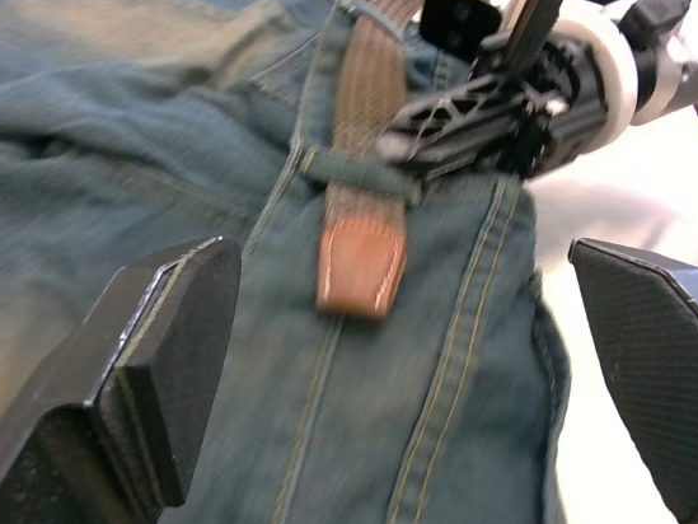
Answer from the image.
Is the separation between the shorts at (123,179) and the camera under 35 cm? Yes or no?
Yes

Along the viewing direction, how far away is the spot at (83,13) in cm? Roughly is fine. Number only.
34

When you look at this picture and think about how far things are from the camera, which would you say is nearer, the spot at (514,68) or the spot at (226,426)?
spot at (226,426)

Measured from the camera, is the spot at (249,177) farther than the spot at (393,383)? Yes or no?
Yes

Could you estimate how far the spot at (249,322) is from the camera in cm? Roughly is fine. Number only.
19

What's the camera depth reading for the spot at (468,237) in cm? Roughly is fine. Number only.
22

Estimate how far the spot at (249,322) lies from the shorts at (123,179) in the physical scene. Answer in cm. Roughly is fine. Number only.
9

